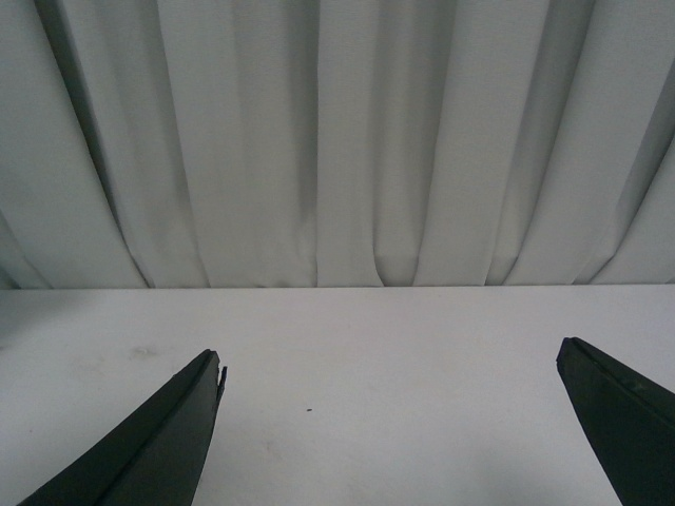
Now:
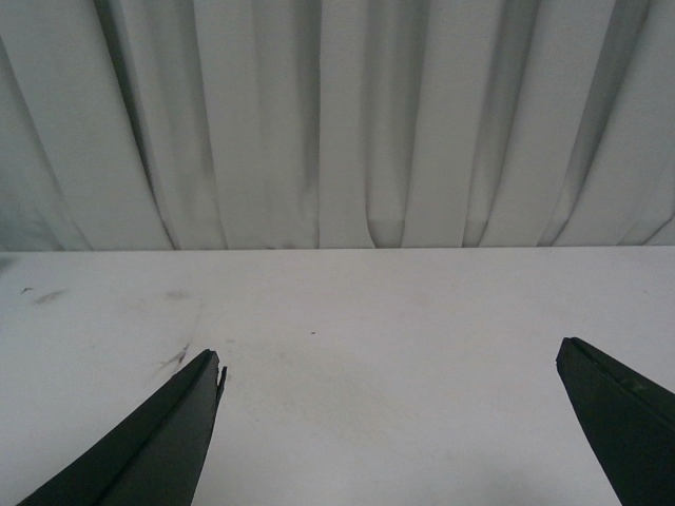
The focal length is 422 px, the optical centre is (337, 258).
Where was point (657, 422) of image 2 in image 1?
on the gripper
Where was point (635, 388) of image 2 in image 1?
on the gripper
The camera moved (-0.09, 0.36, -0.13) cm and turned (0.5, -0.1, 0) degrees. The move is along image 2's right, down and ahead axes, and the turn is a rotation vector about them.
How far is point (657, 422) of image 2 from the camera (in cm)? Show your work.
Same point in image 1: it moves with the camera, so can't triangulate
Depth by eye ≈ 7.1 cm
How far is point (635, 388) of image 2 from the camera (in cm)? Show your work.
Same point in image 1: it moves with the camera, so can't triangulate
Depth by eye ≈ 7.8 cm
